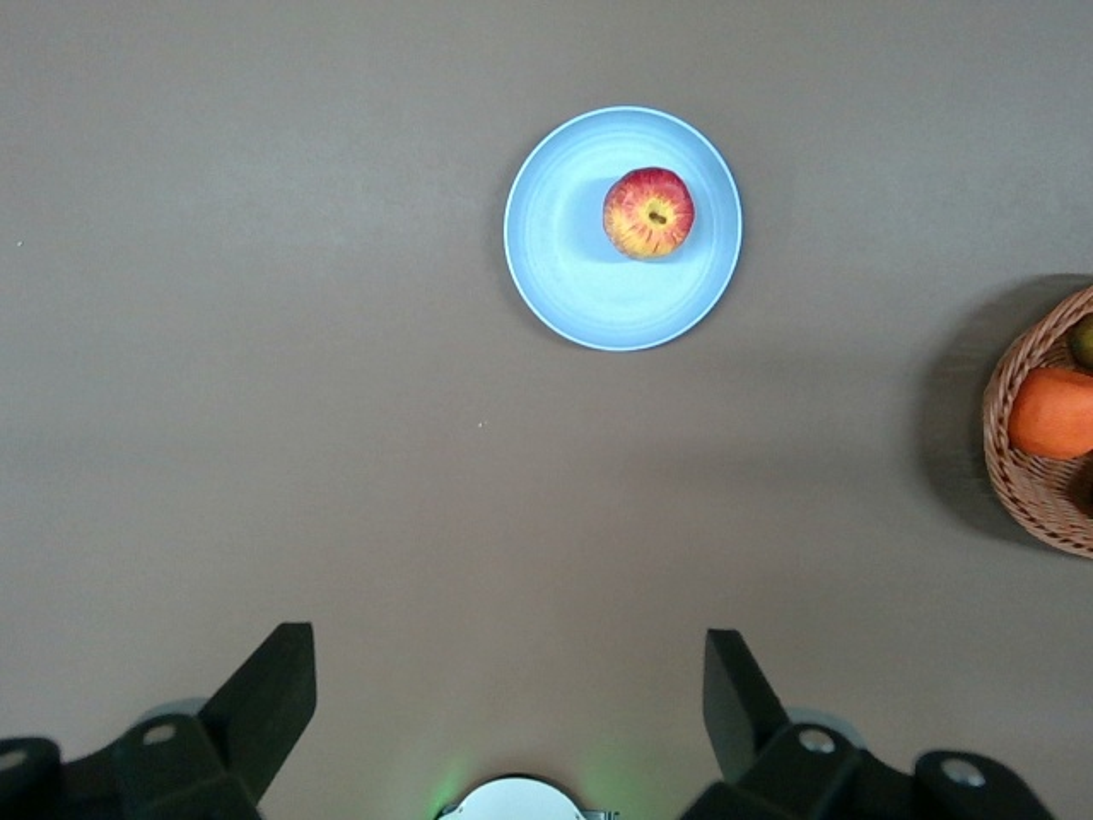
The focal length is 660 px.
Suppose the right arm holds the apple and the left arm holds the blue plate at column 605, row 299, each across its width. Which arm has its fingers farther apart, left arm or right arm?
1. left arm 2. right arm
1
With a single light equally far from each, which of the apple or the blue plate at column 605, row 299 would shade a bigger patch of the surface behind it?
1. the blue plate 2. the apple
1
